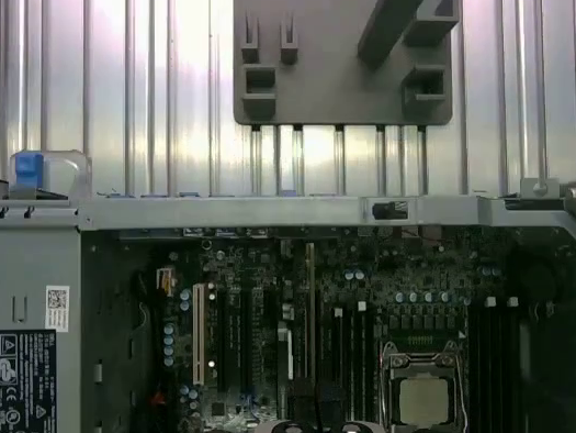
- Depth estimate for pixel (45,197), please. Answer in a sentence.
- The distance between the lens and pixel (45,197) is 24.8 cm.
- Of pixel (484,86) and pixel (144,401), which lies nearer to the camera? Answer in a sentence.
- From the camera's viewpoint, the closer of pixel (484,86) and pixel (144,401) is pixel (144,401).
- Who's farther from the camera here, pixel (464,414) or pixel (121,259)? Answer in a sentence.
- When pixel (464,414) and pixel (121,259) are compared by camera distance, the farther is pixel (464,414).
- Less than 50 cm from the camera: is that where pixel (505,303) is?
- Yes.
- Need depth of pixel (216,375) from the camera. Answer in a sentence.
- Along the camera's viewing axis, pixel (216,375) is 37.9 cm out.
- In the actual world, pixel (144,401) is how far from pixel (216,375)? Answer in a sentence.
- Measured point to point, pixel (144,401) and pixel (216,375) are 6.8 cm apart.
